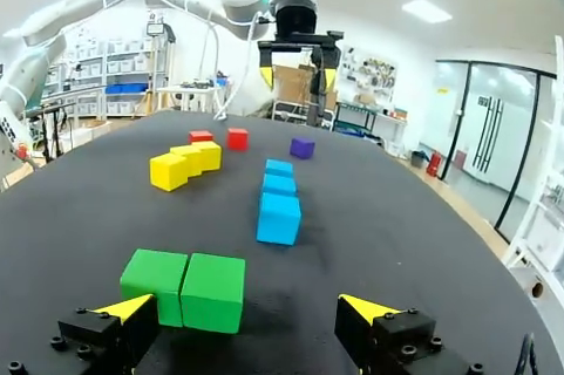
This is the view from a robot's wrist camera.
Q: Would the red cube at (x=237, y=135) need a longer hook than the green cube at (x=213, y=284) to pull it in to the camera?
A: yes
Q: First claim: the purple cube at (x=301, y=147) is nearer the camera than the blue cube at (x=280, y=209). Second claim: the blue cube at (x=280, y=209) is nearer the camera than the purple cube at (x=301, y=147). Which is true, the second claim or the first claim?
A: the second claim
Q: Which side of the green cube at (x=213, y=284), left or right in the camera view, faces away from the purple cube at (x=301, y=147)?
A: left
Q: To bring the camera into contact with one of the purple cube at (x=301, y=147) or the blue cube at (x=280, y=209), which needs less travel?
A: the blue cube
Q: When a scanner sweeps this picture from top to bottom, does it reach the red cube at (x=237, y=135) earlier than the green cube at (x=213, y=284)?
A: yes
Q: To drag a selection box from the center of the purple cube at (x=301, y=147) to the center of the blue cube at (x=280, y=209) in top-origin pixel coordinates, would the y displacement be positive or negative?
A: positive
